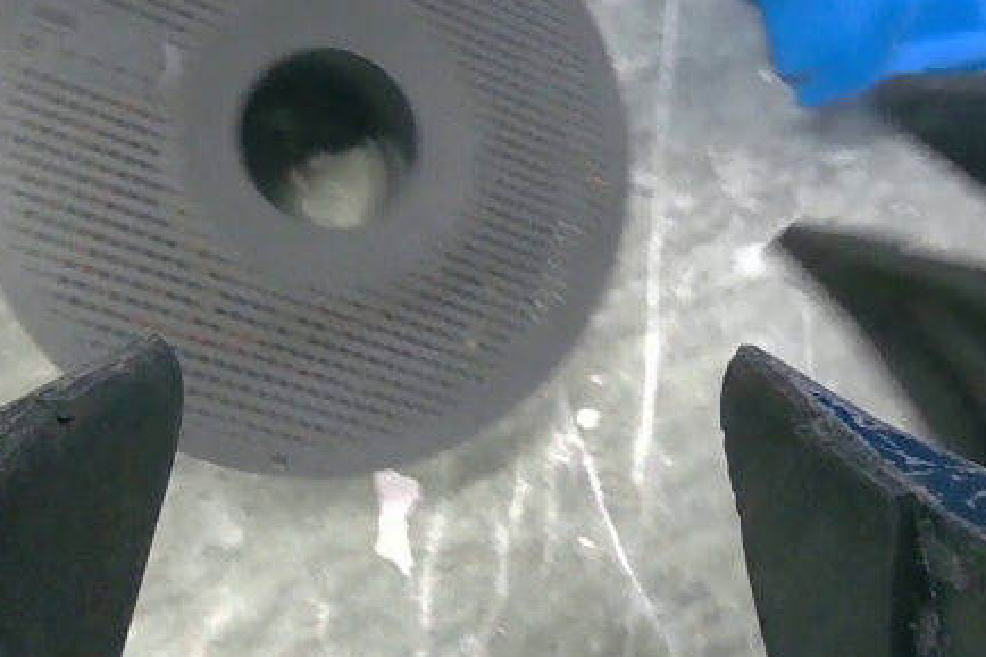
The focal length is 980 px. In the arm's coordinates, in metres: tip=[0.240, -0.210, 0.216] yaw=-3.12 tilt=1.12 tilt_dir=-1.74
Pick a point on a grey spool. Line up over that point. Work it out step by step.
Grey spool: at (276, 5)
Spot straight below the gripper: (291, 390)
Error right in the picture ≈ -0.011 m
Error up in the picture ≈ 0.113 m
Picture right, in the arm's axes = (cos(yaw), sin(yaw)) = (cos(-3.12), sin(-3.12)) = (-1.000, -0.022)
Picture up, in the arm's axes = (-sin(yaw), cos(yaw)) = (0.022, -1.000)
Move = error right × picture right + error up × picture up = -0.011 × (-1.000, -0.022) + 0.113 × (0.022, -1.000) = (0.013, -0.113) m
Goal = tip + move = (0.240, -0.210) + (0.013, -0.113) = (0.253, -0.323) m
Distance to move = √(0.013² + (-0.113)²) = 0.114 m
Lined up before the move (within 0.02 m)? 0.114 ≥ 0.02, so no
